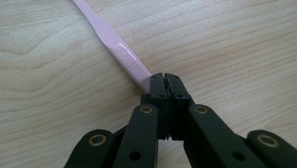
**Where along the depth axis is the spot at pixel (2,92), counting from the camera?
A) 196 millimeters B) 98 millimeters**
B) 98 millimeters

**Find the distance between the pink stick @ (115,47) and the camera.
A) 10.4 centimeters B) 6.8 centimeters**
A) 10.4 centimeters

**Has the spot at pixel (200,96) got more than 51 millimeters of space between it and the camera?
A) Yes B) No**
A) Yes

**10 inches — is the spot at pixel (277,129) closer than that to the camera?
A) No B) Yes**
B) Yes

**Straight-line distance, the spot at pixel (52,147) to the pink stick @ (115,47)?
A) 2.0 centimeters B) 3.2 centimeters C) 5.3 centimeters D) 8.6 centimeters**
D) 8.6 centimeters

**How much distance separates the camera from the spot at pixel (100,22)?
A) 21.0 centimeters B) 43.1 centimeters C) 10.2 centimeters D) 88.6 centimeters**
C) 10.2 centimeters

